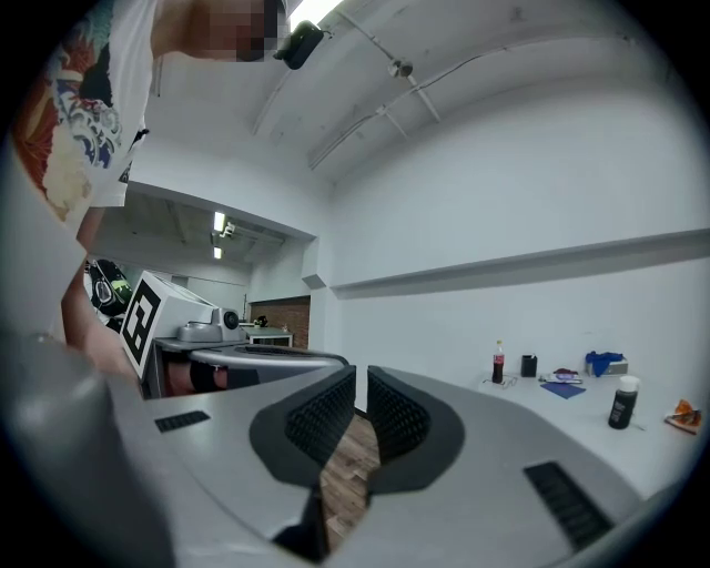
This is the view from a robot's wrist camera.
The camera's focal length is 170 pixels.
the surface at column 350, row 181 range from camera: 2.185 meters
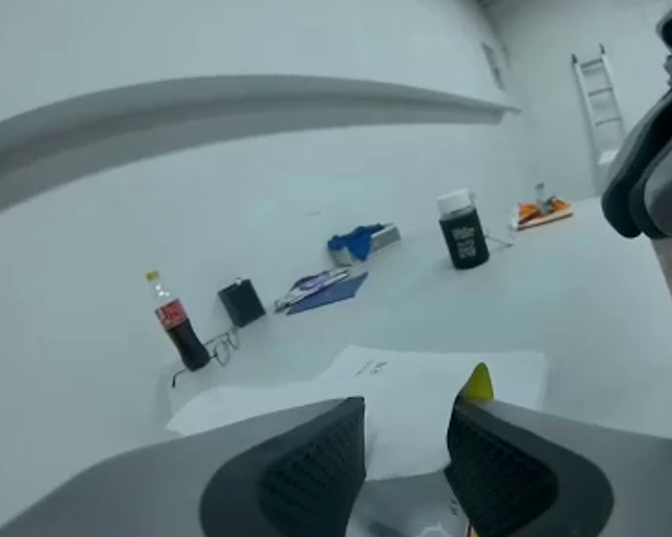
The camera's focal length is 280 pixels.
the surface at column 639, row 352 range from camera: 0.151 meters
